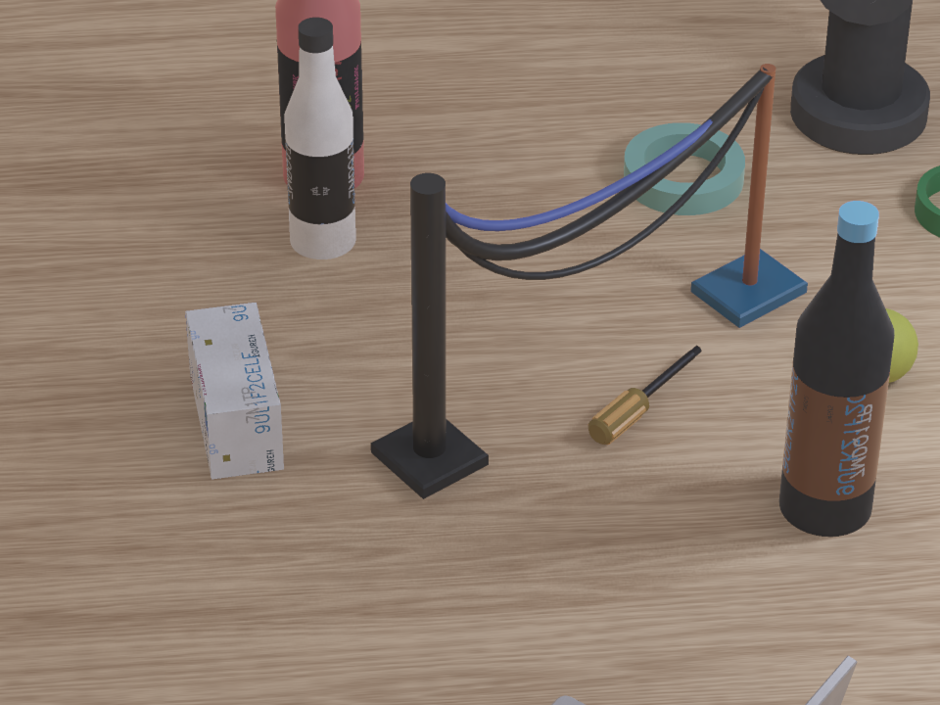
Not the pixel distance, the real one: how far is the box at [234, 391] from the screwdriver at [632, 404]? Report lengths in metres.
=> 0.33 meters
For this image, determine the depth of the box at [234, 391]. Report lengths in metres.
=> Looks like 2.38 meters.
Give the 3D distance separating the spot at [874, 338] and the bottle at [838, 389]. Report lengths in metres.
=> It's about 0.05 meters.
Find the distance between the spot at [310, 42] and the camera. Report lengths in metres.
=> Approximately 2.49 meters.
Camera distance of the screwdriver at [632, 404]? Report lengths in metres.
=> Its depth is about 2.44 meters.
